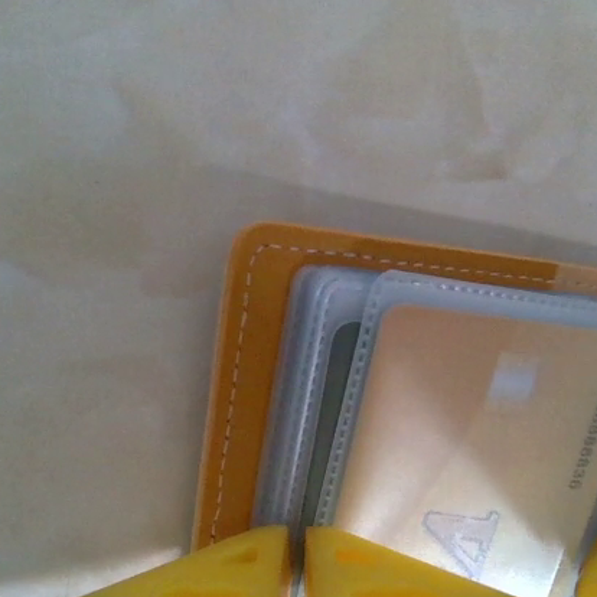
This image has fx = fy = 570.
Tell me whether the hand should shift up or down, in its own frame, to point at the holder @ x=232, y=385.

up

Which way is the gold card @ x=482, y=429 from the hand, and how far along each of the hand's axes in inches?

1.2 inches to the right, 0.7 inches up, 0.5 inches forward

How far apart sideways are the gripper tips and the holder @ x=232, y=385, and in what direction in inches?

0.4 inches to the left

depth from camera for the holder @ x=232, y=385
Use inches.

3.4 inches

